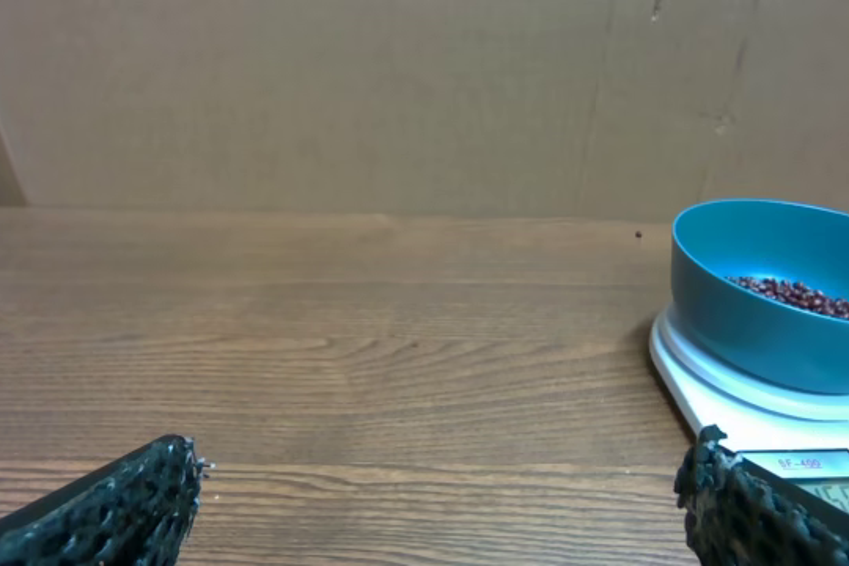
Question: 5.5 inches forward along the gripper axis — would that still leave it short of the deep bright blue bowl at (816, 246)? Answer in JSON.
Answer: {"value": true}

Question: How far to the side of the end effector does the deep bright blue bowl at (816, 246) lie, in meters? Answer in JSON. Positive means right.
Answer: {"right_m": 0.280}

